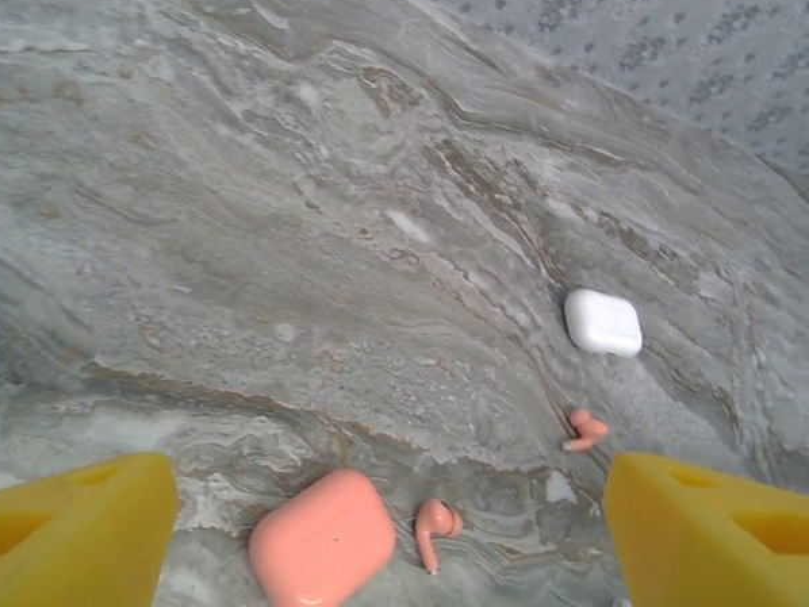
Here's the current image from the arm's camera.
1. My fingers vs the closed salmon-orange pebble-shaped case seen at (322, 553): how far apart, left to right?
Left 2.3 cm
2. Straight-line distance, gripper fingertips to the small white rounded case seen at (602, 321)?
30.0 cm
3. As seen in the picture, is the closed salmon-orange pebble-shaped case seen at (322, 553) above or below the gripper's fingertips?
Below
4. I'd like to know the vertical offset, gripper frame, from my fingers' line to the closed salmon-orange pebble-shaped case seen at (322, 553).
Down 11.6 cm
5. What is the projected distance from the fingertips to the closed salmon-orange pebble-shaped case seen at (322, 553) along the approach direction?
7.1 cm
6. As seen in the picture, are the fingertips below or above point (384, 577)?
Above
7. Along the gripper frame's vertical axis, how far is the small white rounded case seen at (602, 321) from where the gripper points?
Down 10.6 cm
